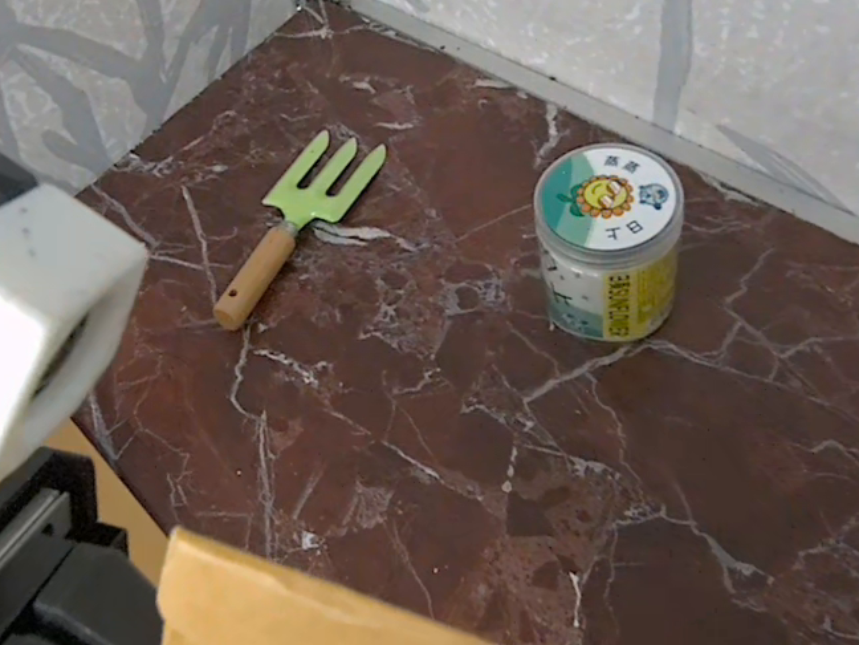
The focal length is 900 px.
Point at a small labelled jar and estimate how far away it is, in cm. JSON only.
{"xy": [610, 194], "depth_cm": 52.6}
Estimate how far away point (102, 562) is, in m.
0.173
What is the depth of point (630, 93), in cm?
69.5
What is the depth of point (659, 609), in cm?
46.6
